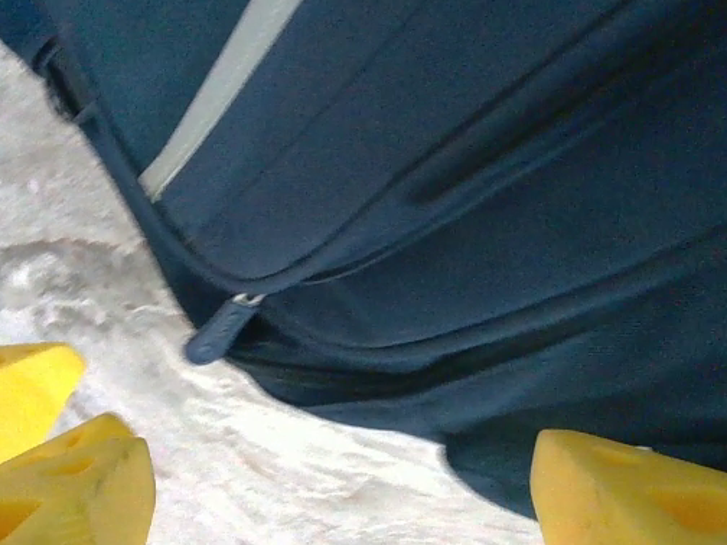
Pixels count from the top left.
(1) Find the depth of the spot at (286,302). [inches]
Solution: I'd say 7 inches.
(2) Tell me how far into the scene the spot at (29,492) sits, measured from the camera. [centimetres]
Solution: Roughly 7 centimetres from the viewpoint.
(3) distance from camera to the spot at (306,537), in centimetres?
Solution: Its depth is about 28 centimetres.
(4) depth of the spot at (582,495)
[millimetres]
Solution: About 80 millimetres.
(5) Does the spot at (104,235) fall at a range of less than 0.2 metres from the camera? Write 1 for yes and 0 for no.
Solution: 0
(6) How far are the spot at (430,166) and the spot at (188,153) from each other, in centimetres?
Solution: Looks like 8 centimetres.
